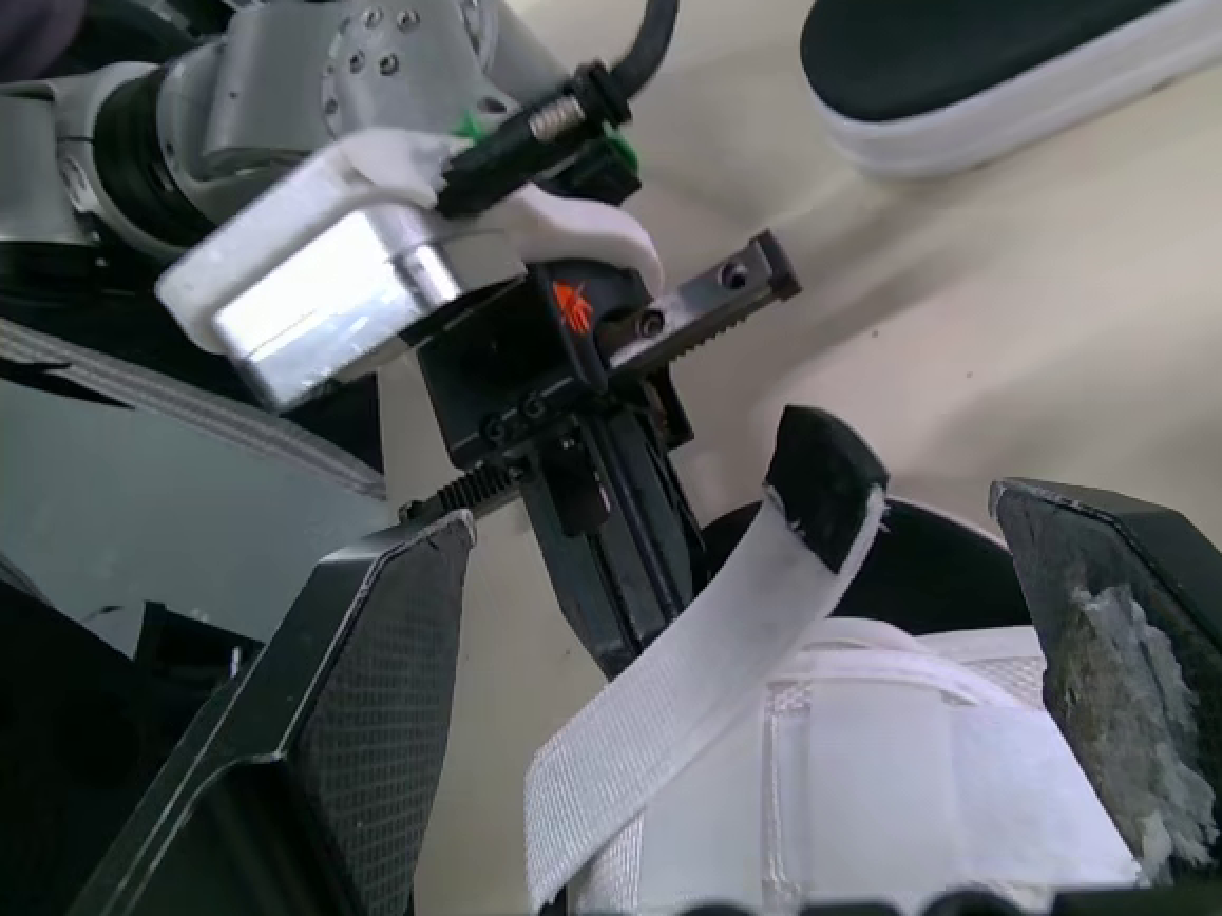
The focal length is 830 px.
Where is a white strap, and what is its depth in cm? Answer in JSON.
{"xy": [686, 689], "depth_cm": 13.3}
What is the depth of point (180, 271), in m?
0.124
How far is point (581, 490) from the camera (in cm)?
17.8
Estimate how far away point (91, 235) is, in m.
0.249
